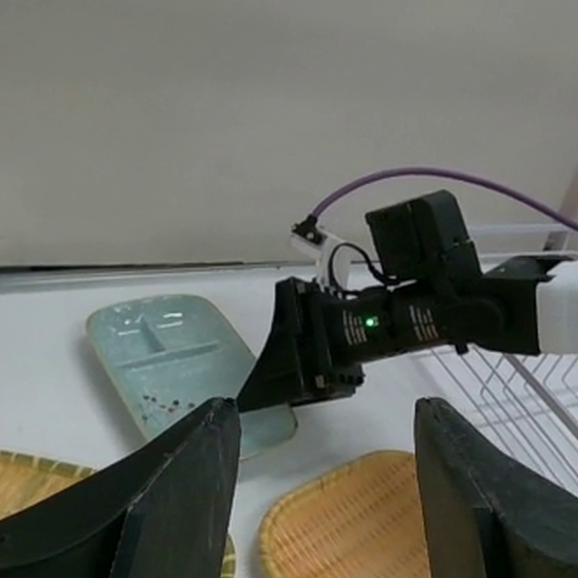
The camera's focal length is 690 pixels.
<question>my fingertips and the tan woven plate located at (342,543): how far apart (centimeters)? Roughly is fine.</question>
<answer>41</answer>
